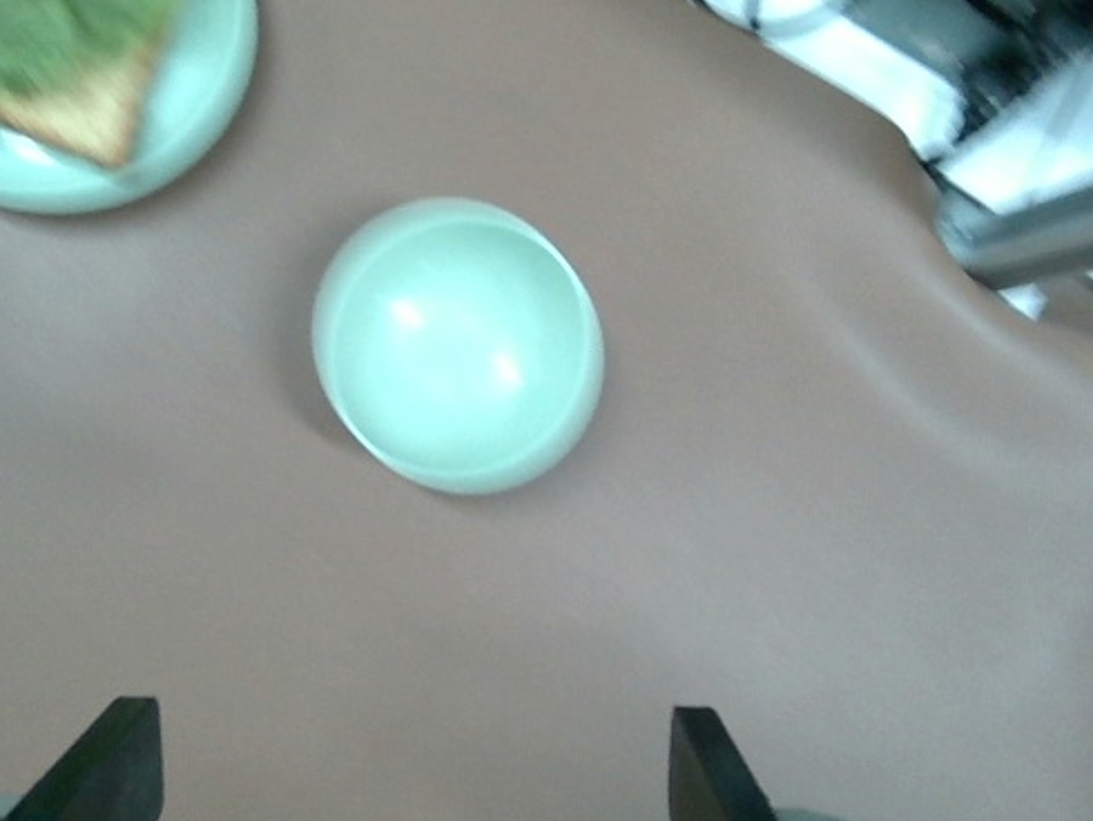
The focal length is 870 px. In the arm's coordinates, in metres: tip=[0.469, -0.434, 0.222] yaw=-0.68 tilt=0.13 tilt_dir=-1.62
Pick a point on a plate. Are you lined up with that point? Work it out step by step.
Plate: pixel (230, 36)
Spot straight below the gripper: (410, 475)
Gap right in the picture ~ -0.066 m
Gap up in the picture ~ 0.183 m
Picture right, in the arm's axes = (cos(yaw), sin(yaw)) = (cos(-0.68), sin(-0.68)) = (0.778, -0.629)
Picture up, in the arm's axes = (-sin(yaw), cos(yaw)) = (0.629, 0.778)
Move = gap right * picture right + gap up * picture up = -0.066 * (0.778, -0.629) + 0.183 * (0.629, 0.778) = (0.064, 0.184) m
New position = tip + move = (0.469, -0.434) + (0.064, 0.184) = (0.533, -0.250) m
Distance to move = sqrt(0.064**2 + 0.184**2) = 0.195 m
Lined up (within 0.02 m)? 0.195 >= 0.02, so no
